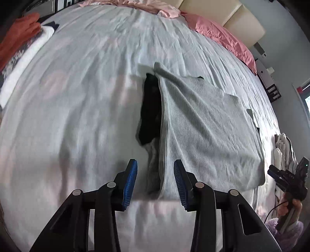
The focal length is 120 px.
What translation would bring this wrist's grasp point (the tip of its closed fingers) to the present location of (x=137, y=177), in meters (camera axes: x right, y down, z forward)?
(-0.023, 0.028, 0.021)

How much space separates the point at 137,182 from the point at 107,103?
123 millimetres

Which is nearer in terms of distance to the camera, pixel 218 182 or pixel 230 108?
pixel 218 182

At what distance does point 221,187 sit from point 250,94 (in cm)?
50.2

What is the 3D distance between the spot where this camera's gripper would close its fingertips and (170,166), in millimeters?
27

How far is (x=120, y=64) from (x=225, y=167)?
0.303 m

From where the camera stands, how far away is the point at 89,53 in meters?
0.196

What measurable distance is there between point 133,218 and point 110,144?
0.353ft

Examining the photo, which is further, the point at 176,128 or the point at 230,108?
the point at 230,108

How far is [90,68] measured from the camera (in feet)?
0.604

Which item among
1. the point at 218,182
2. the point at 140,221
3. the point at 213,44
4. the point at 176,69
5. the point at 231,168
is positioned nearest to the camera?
the point at 140,221

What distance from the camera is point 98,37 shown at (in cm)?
22.4

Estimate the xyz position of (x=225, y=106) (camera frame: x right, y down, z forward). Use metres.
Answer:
(0.181, -0.065, 0.265)

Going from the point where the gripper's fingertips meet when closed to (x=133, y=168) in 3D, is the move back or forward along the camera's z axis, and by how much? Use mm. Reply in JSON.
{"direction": "back", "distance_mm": 28}

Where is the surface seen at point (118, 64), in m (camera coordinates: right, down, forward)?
(-0.075, -0.138, 0.209)

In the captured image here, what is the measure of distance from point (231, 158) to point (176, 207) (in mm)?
156

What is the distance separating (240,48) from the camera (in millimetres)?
575

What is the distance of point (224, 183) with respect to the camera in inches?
7.55

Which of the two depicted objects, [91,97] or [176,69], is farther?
[176,69]

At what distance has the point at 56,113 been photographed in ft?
0.449

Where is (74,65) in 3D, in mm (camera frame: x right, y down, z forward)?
(-164, -135, 174)

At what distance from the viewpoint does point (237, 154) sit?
221mm

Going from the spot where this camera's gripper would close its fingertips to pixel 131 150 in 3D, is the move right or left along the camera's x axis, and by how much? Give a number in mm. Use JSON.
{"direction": "left", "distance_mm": 32}

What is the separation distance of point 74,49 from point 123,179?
12.12 inches

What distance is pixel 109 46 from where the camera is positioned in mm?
222

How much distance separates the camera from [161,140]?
6.03 inches

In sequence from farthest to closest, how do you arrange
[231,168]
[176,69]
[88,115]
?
[176,69], [231,168], [88,115]
